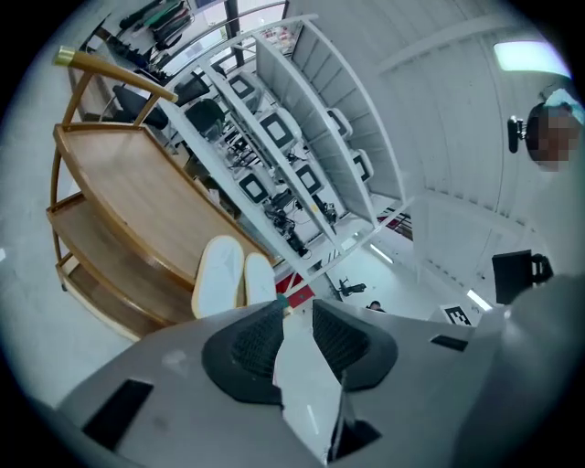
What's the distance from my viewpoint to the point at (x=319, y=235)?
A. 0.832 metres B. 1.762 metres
B
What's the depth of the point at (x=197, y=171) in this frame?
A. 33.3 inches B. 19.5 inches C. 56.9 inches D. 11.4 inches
A
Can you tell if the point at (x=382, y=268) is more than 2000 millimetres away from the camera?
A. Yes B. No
A
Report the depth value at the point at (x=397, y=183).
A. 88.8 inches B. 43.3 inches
B
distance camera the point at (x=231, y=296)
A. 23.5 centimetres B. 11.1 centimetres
A
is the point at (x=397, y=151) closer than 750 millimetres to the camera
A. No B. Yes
A
